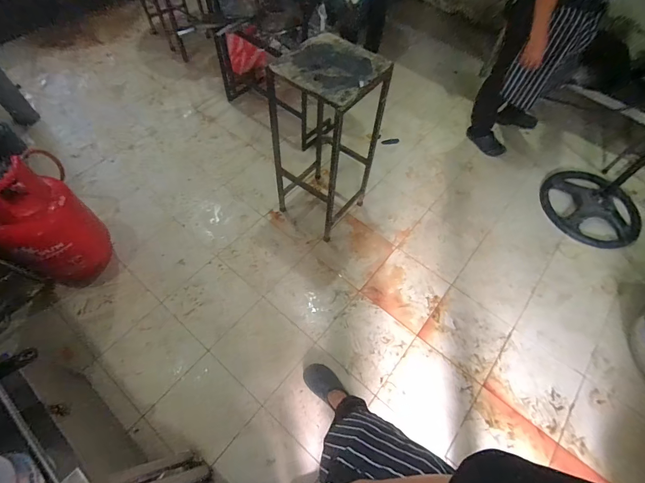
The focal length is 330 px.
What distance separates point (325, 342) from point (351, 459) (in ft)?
2.634

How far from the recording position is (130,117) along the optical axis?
1853 mm

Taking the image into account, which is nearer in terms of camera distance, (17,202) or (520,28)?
(17,202)

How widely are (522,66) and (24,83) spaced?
260.9 cm

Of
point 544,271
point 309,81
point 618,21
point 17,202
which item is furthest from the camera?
point 618,21

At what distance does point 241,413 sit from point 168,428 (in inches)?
10.08

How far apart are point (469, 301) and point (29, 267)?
1799 mm

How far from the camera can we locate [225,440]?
47.07 inches

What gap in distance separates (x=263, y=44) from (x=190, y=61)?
90.4cm

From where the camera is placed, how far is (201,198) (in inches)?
65.64

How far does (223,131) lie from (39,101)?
1.026 m

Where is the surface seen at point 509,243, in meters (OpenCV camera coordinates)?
(0.929, 0.009, 1.663)

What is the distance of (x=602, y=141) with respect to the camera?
2054 mm

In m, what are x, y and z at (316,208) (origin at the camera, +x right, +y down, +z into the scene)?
(-0.031, -0.169, 1.702)

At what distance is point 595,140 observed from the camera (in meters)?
2.069

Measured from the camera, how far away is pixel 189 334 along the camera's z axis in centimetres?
134.7

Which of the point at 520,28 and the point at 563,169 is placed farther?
the point at 563,169

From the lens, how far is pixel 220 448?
3.876ft

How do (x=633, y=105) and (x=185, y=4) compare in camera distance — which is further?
(x=185, y=4)

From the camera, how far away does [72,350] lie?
51.23 inches

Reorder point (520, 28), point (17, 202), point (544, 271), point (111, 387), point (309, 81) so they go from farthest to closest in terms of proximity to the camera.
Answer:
point (544, 271)
point (520, 28)
point (111, 387)
point (17, 202)
point (309, 81)

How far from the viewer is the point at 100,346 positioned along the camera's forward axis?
1316 millimetres

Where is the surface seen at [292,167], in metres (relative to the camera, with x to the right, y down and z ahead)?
(-0.168, -0.420, 1.904)
